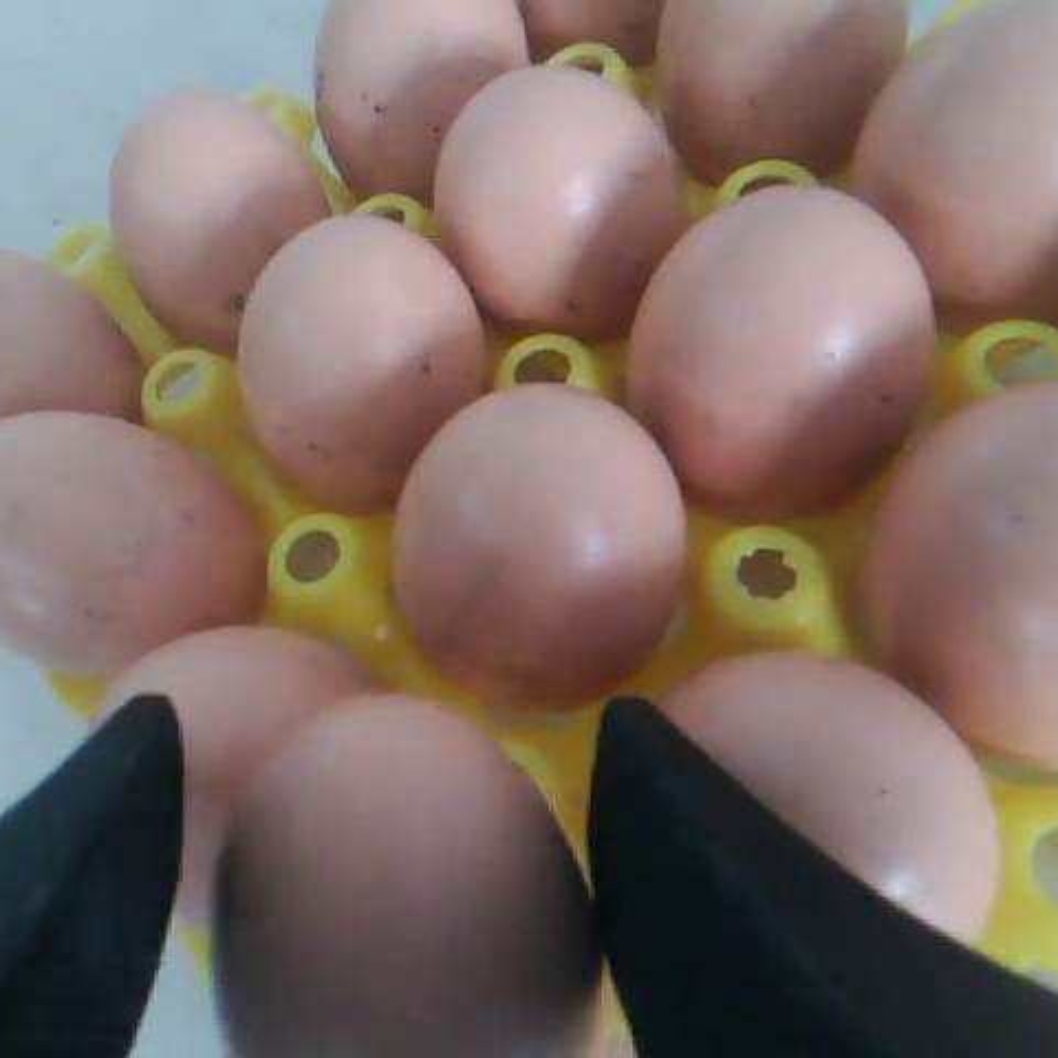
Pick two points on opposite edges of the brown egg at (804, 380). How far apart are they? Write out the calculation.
Real size ≈ 4.3 cm
Endpoints: (701, 223), (869, 479)
Apparent size = √((869 − 701)² + (479 − 223)²) = 306 px
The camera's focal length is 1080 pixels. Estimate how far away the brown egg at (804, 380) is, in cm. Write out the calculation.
Depth = focal length × real size / apparent size = 1080 × 4.3 / 306 = 15.2 cm
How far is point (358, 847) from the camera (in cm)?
10.1
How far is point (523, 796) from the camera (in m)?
0.109
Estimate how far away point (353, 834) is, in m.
0.102
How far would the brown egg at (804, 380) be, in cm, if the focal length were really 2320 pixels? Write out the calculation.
Depth = focal length × real size / apparent size = 2320 × 4.3 / 306 = 32.6 cm
